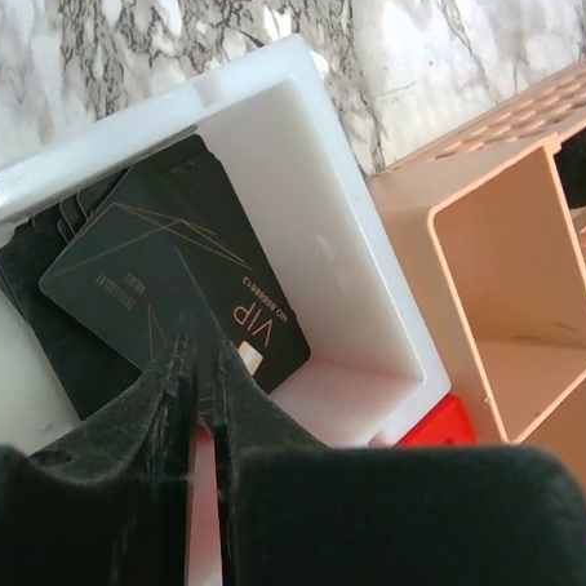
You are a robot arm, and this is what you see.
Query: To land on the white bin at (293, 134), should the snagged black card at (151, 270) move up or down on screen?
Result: Up
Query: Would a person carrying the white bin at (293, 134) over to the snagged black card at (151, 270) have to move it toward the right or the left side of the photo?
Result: Left
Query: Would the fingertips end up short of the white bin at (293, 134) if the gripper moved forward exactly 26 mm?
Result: Yep
